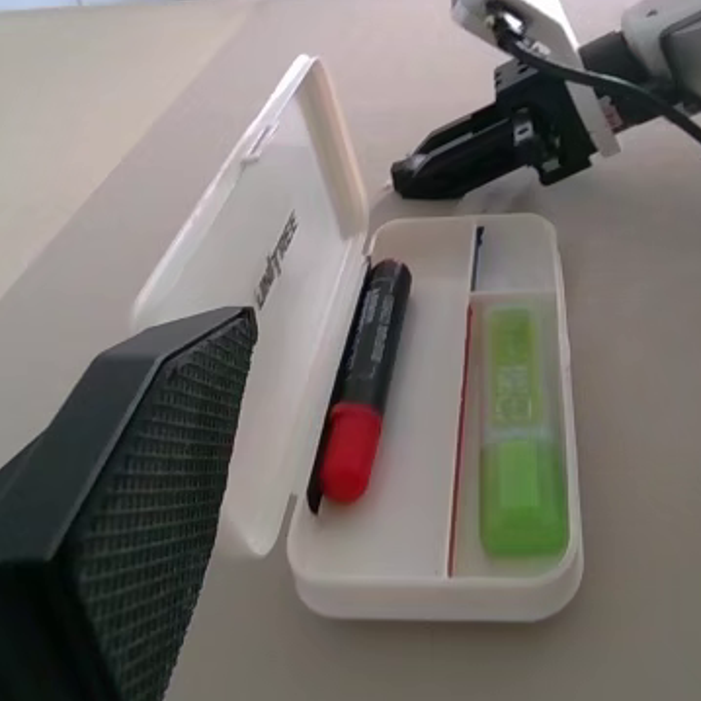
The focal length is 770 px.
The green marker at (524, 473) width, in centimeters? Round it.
approximately 3 cm
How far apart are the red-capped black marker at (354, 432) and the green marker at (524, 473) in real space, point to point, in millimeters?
approximately 62 mm
